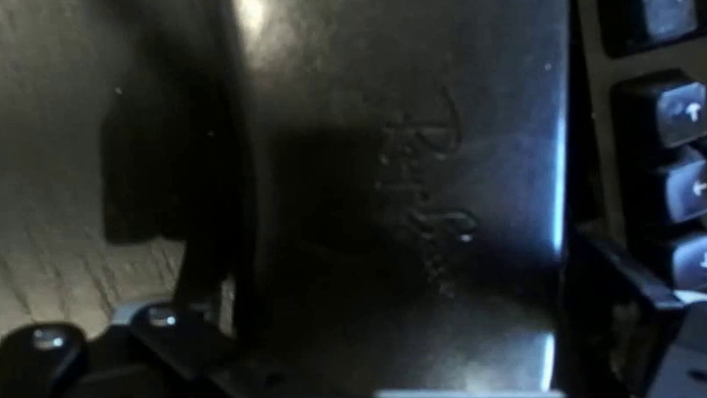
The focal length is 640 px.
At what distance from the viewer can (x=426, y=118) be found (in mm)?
128

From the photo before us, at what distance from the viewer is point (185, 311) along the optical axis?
0.378 ft

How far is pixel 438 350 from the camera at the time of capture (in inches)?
5.34

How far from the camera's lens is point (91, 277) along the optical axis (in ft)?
0.509

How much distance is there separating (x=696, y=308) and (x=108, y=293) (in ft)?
0.423

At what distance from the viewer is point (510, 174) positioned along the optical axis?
132 millimetres

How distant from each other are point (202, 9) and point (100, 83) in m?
0.031

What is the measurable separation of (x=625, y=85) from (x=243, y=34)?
0.095 metres

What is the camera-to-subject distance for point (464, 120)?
12.9 cm

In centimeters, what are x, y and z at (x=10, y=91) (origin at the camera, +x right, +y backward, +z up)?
(-8.0, -14.2, 2.5)

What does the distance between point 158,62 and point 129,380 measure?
79 millimetres

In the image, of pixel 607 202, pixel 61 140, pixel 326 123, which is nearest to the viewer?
pixel 326 123

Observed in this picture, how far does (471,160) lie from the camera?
0.428 ft

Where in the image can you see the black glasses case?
(387, 25)

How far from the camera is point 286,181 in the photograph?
12.8cm

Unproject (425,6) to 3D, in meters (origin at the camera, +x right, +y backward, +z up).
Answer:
(0.013, -0.124, 0.037)

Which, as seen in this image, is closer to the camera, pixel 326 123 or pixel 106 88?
pixel 326 123

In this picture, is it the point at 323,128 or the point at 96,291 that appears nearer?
the point at 323,128
